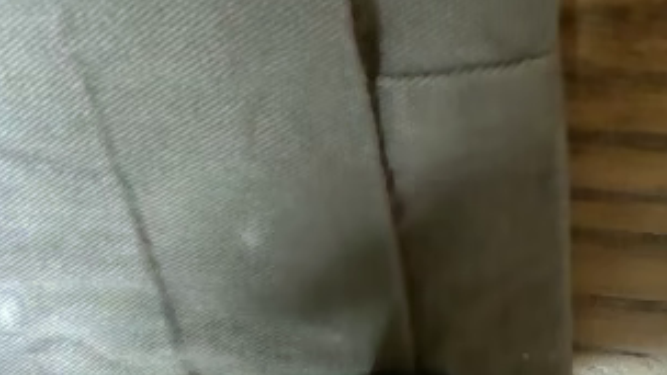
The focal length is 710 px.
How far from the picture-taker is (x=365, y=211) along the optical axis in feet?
0.282

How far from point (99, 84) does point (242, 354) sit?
0.041 metres

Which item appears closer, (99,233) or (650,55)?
(650,55)

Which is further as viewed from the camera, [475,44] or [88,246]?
[88,246]

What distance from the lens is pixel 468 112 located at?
3.08 inches

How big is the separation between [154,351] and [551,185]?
0.202 ft

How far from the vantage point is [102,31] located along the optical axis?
8.4 cm

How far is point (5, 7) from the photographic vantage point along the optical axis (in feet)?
0.282

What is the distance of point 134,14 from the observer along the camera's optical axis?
82 millimetres

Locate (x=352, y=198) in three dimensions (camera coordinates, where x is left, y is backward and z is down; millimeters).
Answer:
(-2, -86, 1)

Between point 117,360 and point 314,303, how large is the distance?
3.4 cm

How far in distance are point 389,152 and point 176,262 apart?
3.4 cm

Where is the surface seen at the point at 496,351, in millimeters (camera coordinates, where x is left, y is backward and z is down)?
(-21, -91, 21)

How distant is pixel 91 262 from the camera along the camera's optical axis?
0.101 meters

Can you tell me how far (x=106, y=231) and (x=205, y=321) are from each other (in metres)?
0.018

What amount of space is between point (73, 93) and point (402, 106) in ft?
0.132

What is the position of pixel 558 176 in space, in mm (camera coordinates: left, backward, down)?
(-26, -80, -1)

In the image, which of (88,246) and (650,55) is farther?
(88,246)

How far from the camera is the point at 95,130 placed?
3.58 inches

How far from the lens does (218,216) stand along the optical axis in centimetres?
9.1

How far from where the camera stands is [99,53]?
8.6cm
